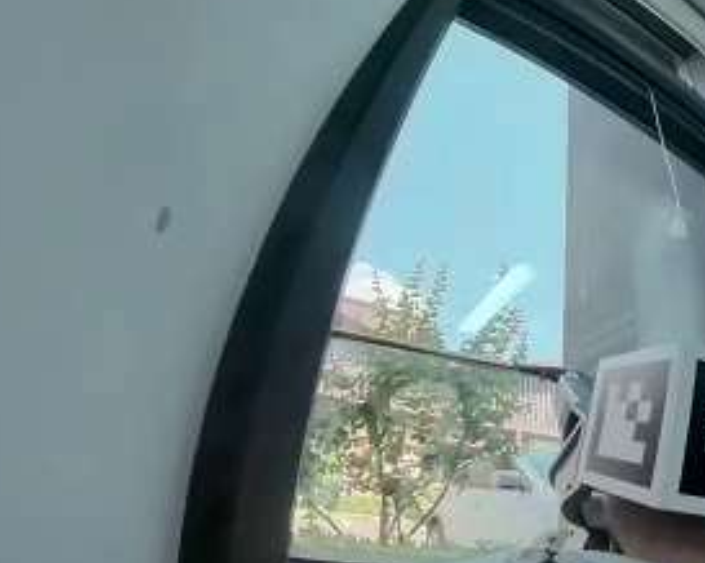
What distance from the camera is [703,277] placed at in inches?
19.87

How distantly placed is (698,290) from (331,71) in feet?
2.122

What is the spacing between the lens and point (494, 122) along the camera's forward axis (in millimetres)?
544

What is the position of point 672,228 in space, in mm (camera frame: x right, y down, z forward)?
(542, -124, 538)

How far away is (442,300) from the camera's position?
0.424 m

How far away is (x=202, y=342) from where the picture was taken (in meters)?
0.204

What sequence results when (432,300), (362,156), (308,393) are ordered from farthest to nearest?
(432,300)
(362,156)
(308,393)

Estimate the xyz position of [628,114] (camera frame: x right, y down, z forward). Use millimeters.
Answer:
(473, -346, 598)

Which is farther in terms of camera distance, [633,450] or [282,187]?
[282,187]

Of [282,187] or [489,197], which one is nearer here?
[282,187]

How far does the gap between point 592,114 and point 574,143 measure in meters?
0.102

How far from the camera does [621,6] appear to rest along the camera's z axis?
3.026ft

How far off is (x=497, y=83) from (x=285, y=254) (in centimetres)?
49.9

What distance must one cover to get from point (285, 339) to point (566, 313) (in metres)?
0.360

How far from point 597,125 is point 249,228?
644mm

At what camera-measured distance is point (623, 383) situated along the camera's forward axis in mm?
132

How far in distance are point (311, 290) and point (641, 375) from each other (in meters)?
0.198

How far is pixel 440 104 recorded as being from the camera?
1.755 feet

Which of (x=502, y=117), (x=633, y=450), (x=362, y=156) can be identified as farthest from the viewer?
(x=502, y=117)

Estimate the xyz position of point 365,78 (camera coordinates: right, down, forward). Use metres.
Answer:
(0.001, -0.167, 0.333)

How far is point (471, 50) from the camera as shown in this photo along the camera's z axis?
1.960ft

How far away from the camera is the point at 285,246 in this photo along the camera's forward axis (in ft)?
0.861

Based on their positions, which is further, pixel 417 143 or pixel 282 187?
pixel 417 143
